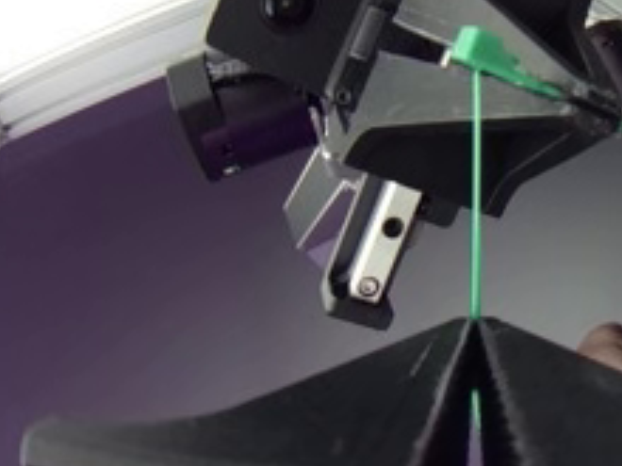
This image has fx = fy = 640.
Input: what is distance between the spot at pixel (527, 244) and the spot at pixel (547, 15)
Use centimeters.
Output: 162.7 centimeters.
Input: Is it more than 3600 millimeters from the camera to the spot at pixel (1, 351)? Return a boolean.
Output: False
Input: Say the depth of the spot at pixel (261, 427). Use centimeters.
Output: 5.4 centimeters.
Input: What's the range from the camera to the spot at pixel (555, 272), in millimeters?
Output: 1603 millimeters.
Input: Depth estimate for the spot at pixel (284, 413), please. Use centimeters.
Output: 5.8 centimeters.
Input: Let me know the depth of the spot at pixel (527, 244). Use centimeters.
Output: 169.0 centimeters.
